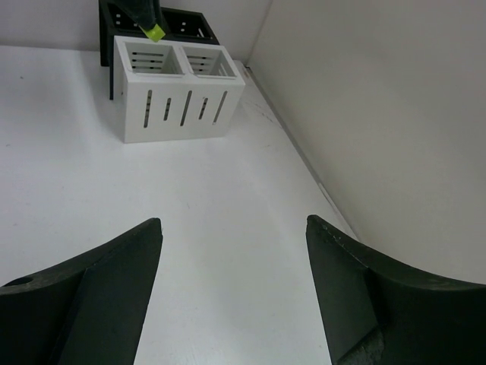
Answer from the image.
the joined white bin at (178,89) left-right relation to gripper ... left
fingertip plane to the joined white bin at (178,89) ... 32.0 centimetres
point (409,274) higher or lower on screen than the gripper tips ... lower
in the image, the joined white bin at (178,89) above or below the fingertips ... above
